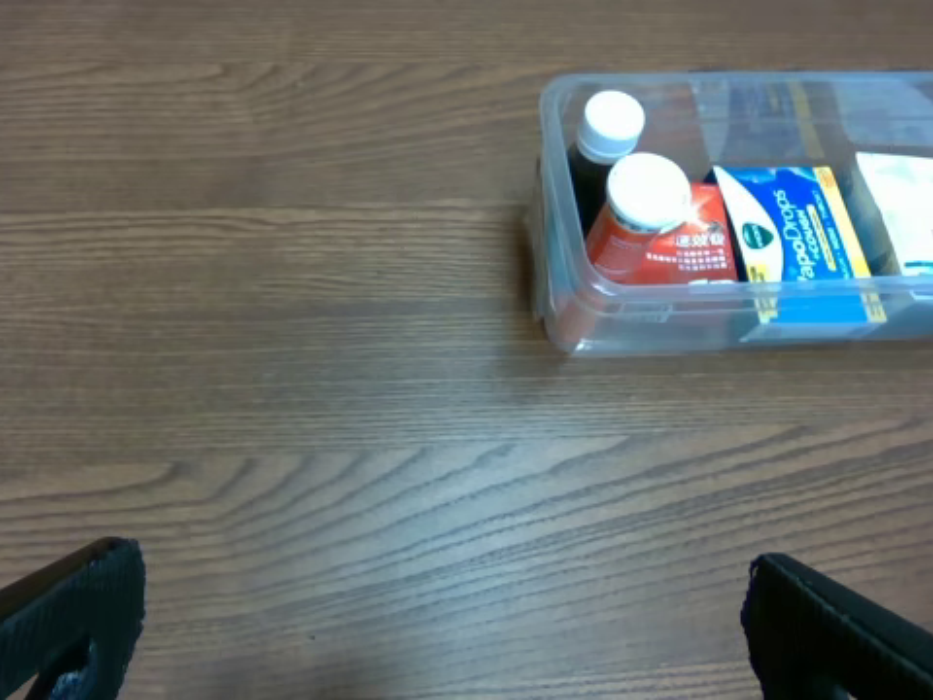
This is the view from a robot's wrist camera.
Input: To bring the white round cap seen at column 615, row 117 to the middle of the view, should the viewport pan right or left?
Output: right
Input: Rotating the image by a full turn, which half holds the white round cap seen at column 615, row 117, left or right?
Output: right
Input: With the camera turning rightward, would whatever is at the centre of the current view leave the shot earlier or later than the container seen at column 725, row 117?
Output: earlier
